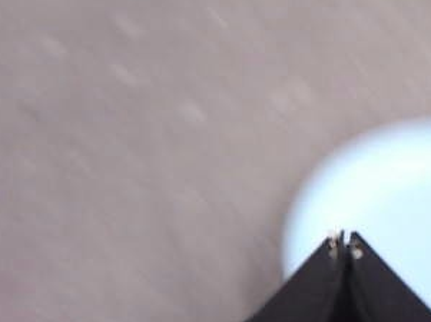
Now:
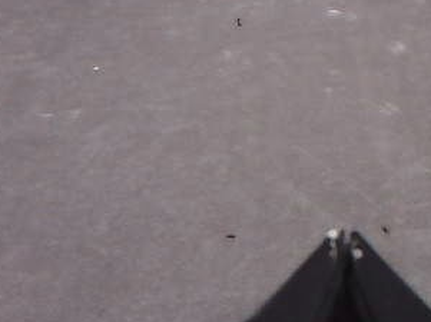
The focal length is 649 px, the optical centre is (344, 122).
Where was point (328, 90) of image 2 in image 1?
[133, 183]
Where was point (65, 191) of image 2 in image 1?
out of view
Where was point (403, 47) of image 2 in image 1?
[199, 109]
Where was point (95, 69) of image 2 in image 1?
out of view
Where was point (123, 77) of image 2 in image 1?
out of view
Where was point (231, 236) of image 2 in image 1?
out of view
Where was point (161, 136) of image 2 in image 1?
out of view
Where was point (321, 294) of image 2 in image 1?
on the gripper
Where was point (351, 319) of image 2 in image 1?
on the gripper
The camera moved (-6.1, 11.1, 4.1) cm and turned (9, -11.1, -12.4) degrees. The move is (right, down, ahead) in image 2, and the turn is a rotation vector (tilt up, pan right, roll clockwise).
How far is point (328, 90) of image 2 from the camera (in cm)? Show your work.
Same point in image 1: (133, 183)
Lens distortion: small
With the camera's turn undone = (133, 183) rotated by (-9, 11.1, 12.4) degrees = (243, 250)
Disparity in y = 250 − 90 = 160 px
Pixels from centre = 250 − 122 = 128 px
Depth = (focal length × move down − pixels from centre × move ahead) / disparity = (649 × 11.1 − 128 × 4.1) / 160 = (7203.9 − 524.8) / 160 = 6679.1 / 160 = 41.7 cm
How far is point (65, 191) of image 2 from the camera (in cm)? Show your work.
Same point in image 1: out of view, so can't triangulate
Depth by eye ≈ 32.9 cm
